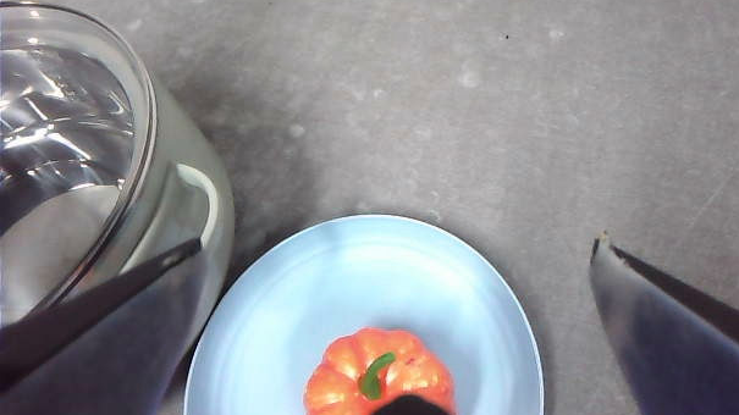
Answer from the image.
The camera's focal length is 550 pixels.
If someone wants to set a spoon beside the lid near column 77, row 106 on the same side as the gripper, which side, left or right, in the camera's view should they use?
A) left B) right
B
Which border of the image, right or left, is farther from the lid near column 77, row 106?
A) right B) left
A
